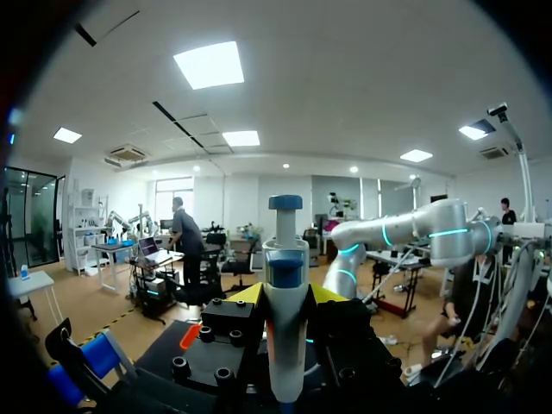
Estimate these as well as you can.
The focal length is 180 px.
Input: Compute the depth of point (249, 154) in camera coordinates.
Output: 3.700 metres
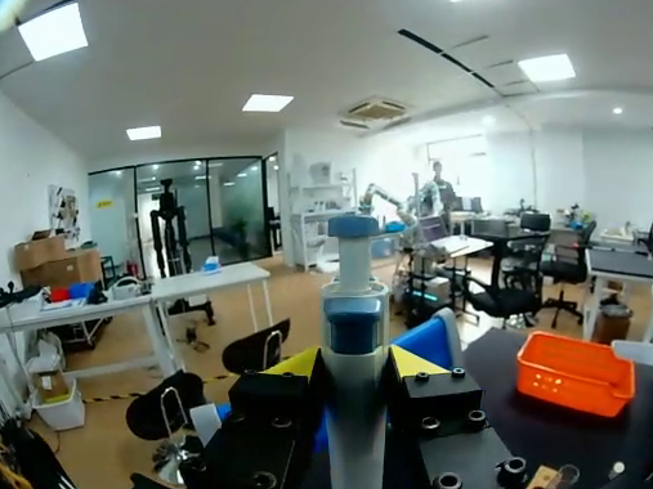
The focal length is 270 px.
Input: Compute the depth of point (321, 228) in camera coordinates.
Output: 4.786 metres
